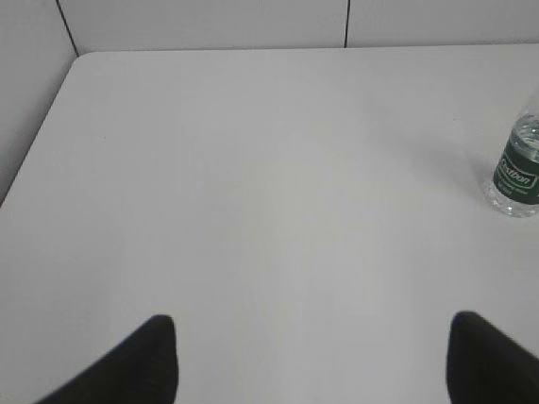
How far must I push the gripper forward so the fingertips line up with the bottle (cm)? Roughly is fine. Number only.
32
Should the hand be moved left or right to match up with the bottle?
right
